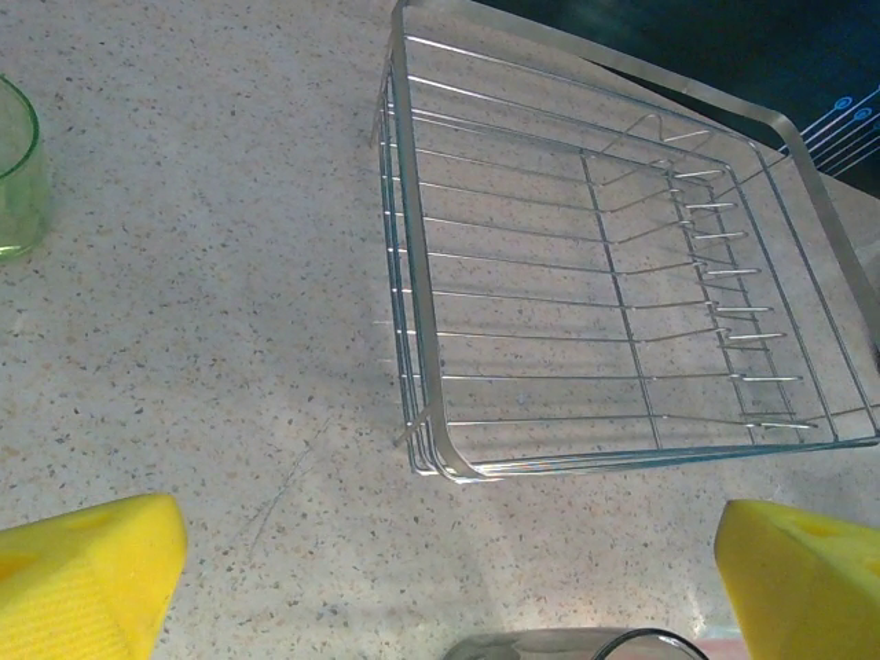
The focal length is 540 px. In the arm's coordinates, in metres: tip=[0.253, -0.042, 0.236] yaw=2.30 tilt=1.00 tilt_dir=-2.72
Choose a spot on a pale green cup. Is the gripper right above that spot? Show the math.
Pale green cup: at (17, 172)
Where the gripper would land: (261, 568)
Offset right in the image ≈ -0.137 m
Offset up in the image ≈ 0.152 m
Image right, in the arm's axes = (cos(yaw), sin(yaw)) = (cos(2.30), sin(2.30)) = (-0.666, 0.746)
Image up, in the arm's axes = (-sin(yaw), cos(yaw)) = (-0.746, -0.666)
Move = offset right * image right + offset up * image up = -0.137 * (-0.666, 0.746) + 0.152 * (-0.746, -0.666) = (-0.022, -0.203) m
New position = tip + move = (0.253, -0.042) + (-0.022, -0.203) = (0.231, -0.245) m
Distance to move = sqrt((-0.022)^2 + (-0.203)^2) = 0.204 m
Lined up (within 0.02 m)? 0.204 >= 0.02, so no
